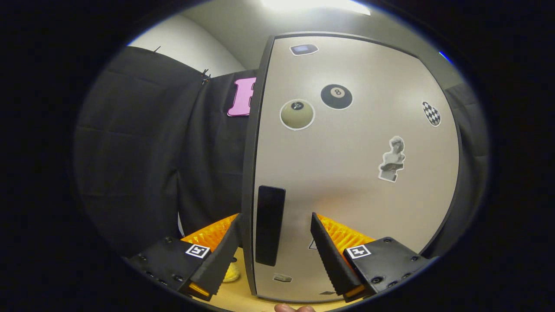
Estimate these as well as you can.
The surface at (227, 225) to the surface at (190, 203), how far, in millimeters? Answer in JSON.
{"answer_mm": 755}
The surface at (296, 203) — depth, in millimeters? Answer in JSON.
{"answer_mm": 161}
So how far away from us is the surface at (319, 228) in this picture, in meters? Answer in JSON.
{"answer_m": 0.114}
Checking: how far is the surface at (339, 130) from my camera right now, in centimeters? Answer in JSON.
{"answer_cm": 15.4}
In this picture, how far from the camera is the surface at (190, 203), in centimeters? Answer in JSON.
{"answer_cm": 65.9}
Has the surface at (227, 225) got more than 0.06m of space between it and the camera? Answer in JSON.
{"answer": true}
